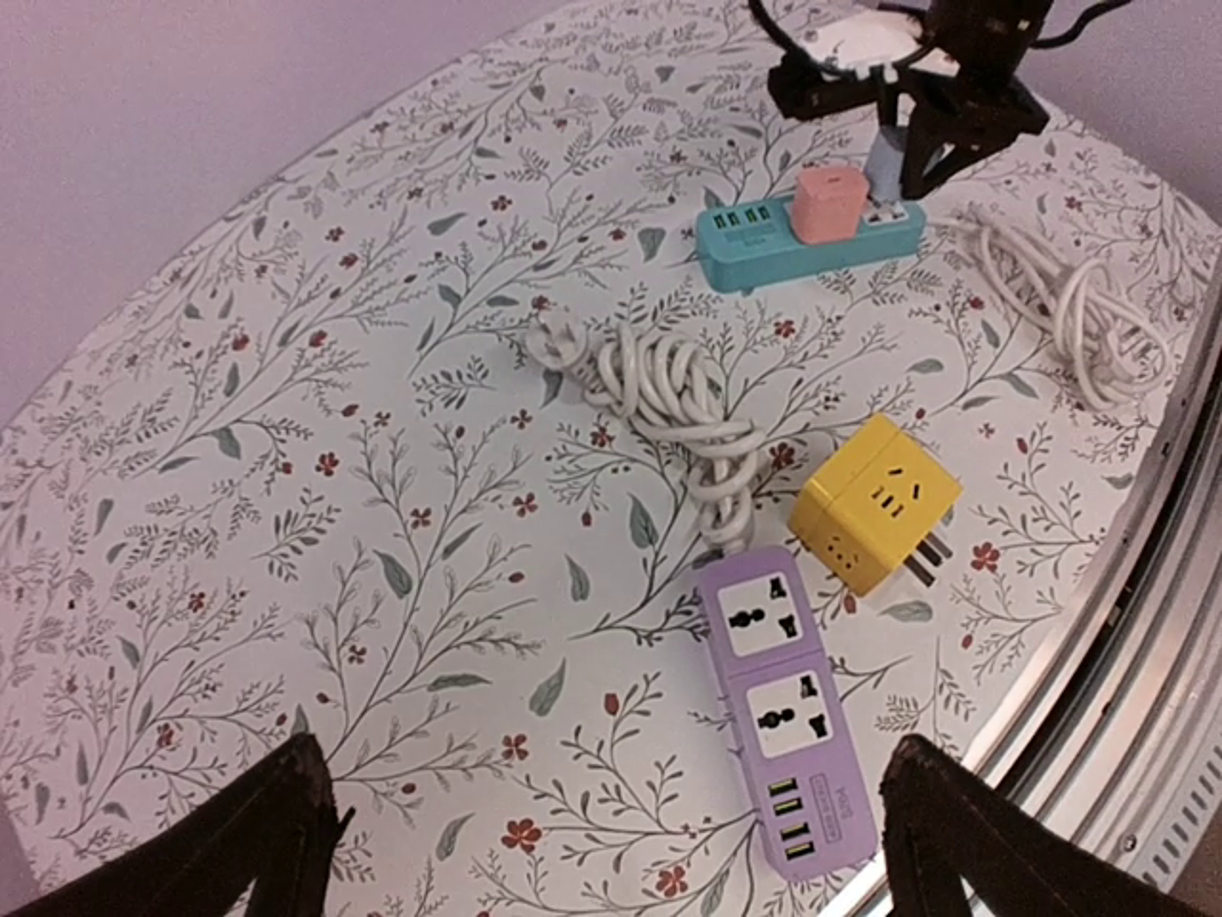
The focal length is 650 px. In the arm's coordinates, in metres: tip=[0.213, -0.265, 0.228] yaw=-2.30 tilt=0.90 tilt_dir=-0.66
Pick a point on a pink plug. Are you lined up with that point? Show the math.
Pink plug: pixel (829, 201)
Spot straight below the gripper: (648, 761)
Error right in the picture ≈ 0.119 m
Error up in the picture ≈ 0.294 m
Picture right, in the arm's axes = (cos(yaw), sin(yaw)) = (cos(-2.30), sin(-2.30)) = (-0.666, -0.746)
Picture up, in the arm's axes = (-sin(yaw), cos(yaw)) = (0.746, -0.666)
Move = error right × picture right + error up × picture up = 0.119 × (-0.666, -0.746) + 0.294 × (0.746, -0.666) = (0.140, -0.285) m
New position = tip + move = (0.213, -0.265) + (0.140, -0.285) = (0.353, -0.550) m
Length of the move = √(0.140² + (-0.285)²) = 0.318 m
Lined up (within 0.02 m)? 0.318 ≥ 0.02, so no
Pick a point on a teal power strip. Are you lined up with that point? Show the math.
Teal power strip: pixel (749, 249)
Spot straight below the gripper: (648, 761)
Error right in the picture ≈ 0.072 m
Error up in the picture ≈ 0.291 m
Picture right, in the arm's axes = (cos(yaw), sin(yaw)) = (cos(-2.30), sin(-2.30)) = (-0.666, -0.746)
Picture up, in the arm's axes = (-sin(yaw), cos(yaw)) = (0.746, -0.666)
Move = error right × picture right + error up × picture up = 0.072 × (-0.666, -0.746) + 0.291 × (0.746, -0.666) = (0.169, -0.248) m
New position = tip + move = (0.213, -0.265) + (0.169, -0.248) = (0.382, -0.513) m
Length of the move = √(0.169² + (-0.248)²) = 0.300 m
Lined up (within 0.02 m)? 0.300 ≥ 0.02, so no
